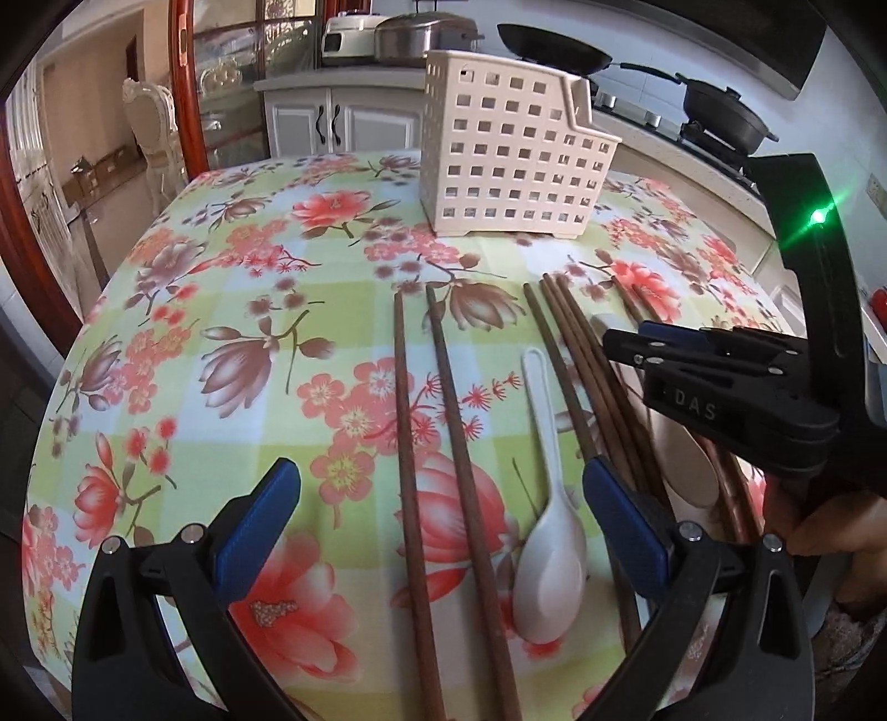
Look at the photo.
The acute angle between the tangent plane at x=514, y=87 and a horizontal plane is 89 deg.
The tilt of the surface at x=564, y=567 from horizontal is 14 deg.
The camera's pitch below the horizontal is 52 deg.
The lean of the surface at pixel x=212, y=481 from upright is 90 deg.
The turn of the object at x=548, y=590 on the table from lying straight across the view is 84 deg.
